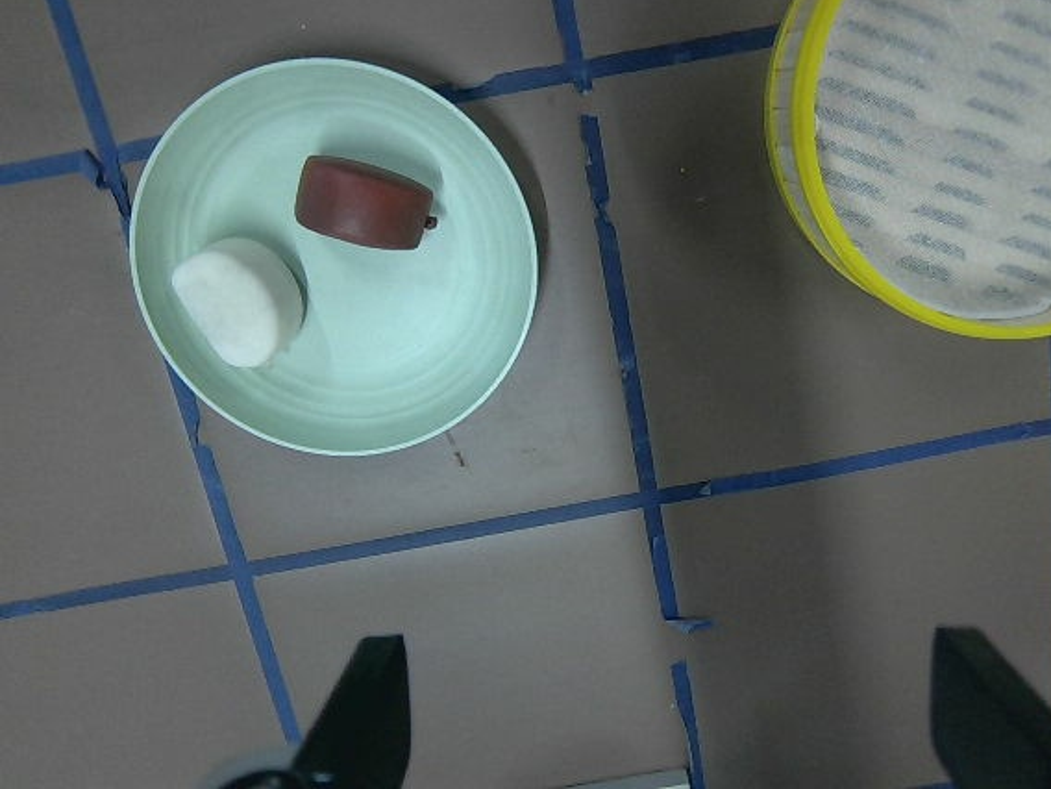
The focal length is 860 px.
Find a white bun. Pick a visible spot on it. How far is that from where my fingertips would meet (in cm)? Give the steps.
Where the fingertips would meet: at (663, 655), depth ≈ 16.0 cm
White bun: at (241, 302), depth ≈ 41.4 cm
Forward = object depth - fingertip depth = 41.4 - 16.0 = 25.4 cm
Right of the fingertips ≈ -18.4 cm
Down from the fingertips ≈ -7.9 cm
Distance = sqrt(forward^2 + right^2 + down^2) = sqrt(25.4^2 + (-18.4)^2 + (-7.9)^2) = 32.3 cm
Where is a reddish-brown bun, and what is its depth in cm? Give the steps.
Position in the image: (369, 200)
Edge pixels: (297, 187), (436, 222)
Size in the image = sqrt((436 - 297)^2 + (222 - 187)^2) = 143 px
Actual size ≈ 6.7 cm
Distance = focal length * actual size / size in the image = 860 * 6.7 / 143 = 40.3 cm
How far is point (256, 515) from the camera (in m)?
0.49
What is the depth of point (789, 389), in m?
0.48
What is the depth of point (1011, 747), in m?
0.12
